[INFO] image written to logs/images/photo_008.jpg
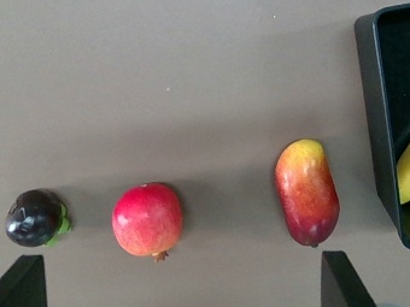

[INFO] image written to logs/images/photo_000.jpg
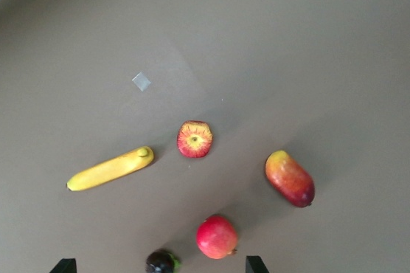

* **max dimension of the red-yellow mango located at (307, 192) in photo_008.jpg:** 11.7 cm.
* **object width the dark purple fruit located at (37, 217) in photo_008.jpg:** 6.8 cm.
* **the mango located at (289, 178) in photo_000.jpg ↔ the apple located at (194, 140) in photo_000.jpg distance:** 18.9 cm.
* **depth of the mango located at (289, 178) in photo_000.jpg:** 52.6 cm.
